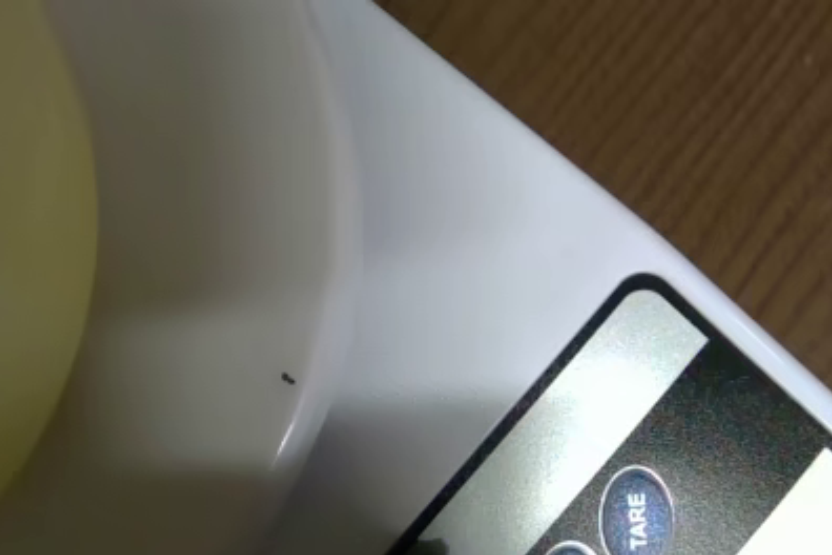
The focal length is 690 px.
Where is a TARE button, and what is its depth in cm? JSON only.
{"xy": [637, 501], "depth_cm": 9.8}
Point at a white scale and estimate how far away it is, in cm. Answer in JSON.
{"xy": [503, 244], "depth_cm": 9.9}
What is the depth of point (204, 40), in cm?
8.8
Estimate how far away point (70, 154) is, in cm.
7.5
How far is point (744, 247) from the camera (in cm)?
12.0
